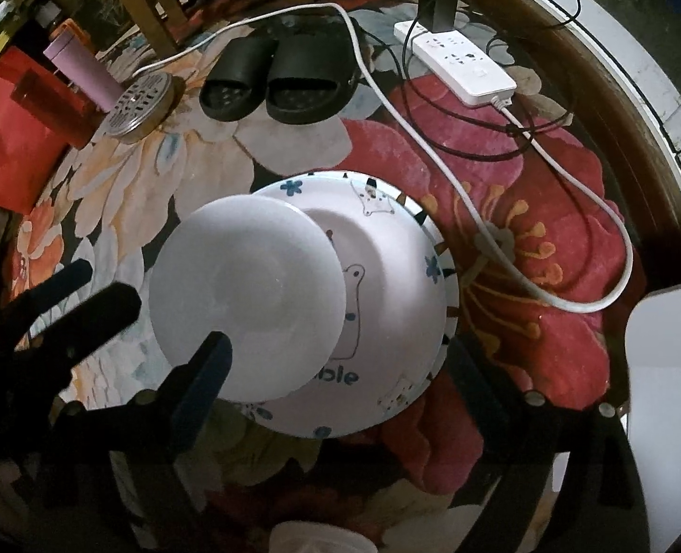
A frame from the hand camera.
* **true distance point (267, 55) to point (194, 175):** 17.8 cm
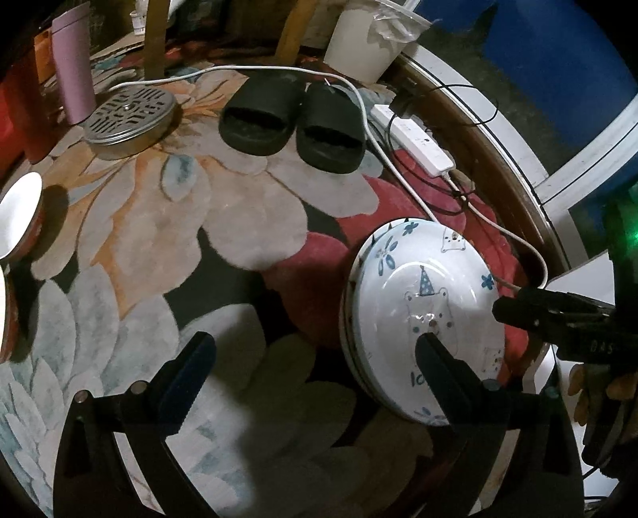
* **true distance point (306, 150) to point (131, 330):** 27.2 cm
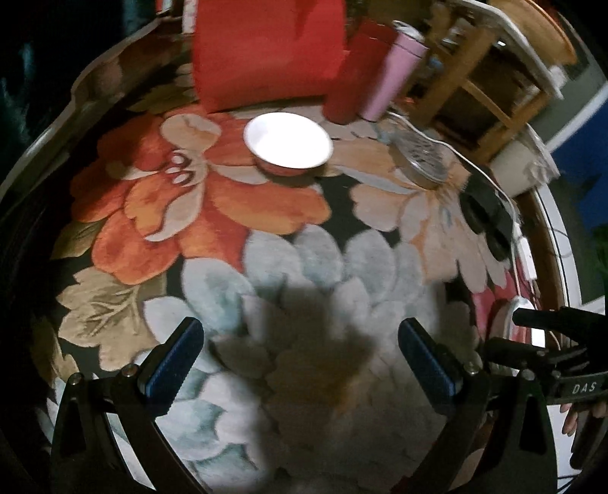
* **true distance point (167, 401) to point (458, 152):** 76.3 cm
